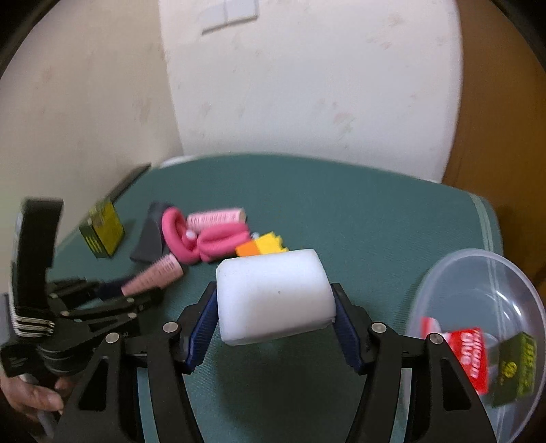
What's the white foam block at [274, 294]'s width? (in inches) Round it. Close to 2 inches.
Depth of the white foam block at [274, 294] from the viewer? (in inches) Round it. Close to 4 inches.
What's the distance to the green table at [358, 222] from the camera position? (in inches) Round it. 9 inches from the camera.
